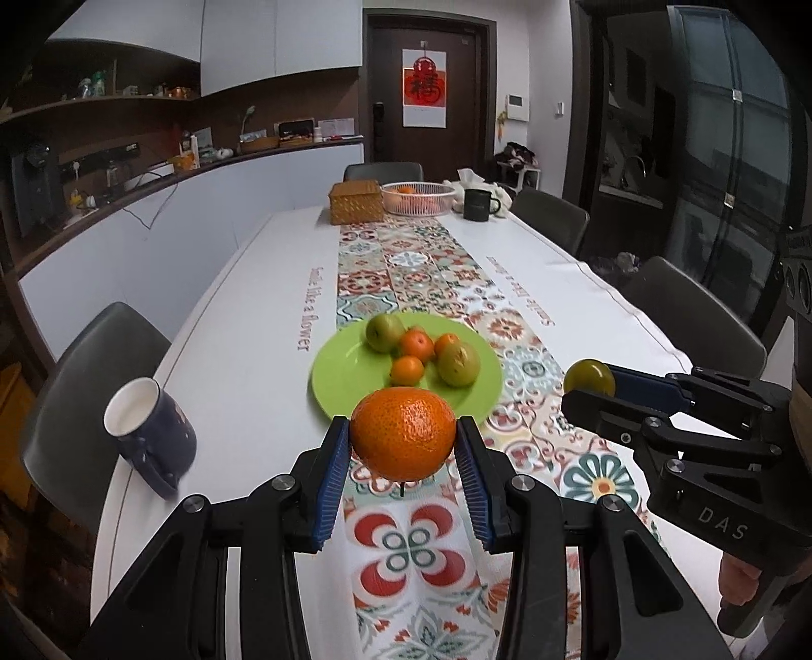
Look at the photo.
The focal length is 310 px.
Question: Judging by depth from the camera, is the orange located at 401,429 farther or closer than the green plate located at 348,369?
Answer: closer

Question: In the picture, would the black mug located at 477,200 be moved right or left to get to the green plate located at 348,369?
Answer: left

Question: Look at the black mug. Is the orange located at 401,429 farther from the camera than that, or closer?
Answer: closer

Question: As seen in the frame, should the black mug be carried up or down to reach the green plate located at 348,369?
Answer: down

